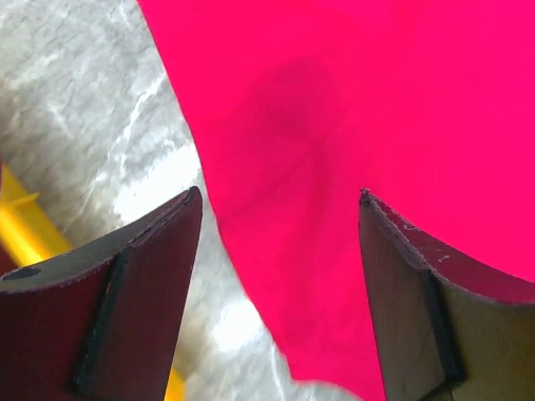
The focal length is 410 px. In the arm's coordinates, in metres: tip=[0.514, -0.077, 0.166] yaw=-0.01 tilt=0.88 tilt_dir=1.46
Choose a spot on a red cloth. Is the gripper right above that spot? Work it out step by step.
Red cloth: at (473, 102)
Spot straight below the gripper: (263, 176)
Gap right in the picture ≈ 0.157 m
Gap up in the picture ≈ 0.056 m
Picture right, in the arm's axes = (cos(yaw), sin(yaw)) = (cos(-0.01), sin(-0.01)) = (1.000, -0.010)
Picture up, in the arm's axes = (-sin(yaw), cos(yaw)) = (0.010, 1.000)
Move = gap right × picture right + gap up × picture up = 0.157 × (1.000, -0.010) + 0.056 × (0.010, 1.000) = (0.158, 0.054) m
Target = tip + move = (0.514, -0.077) + (0.158, 0.054) = (0.672, -0.023) m
Distance to move = √(0.158² + 0.054²) = 0.167 m
Lined up (within 0.02 m)? 0.167 ≥ 0.02, so no
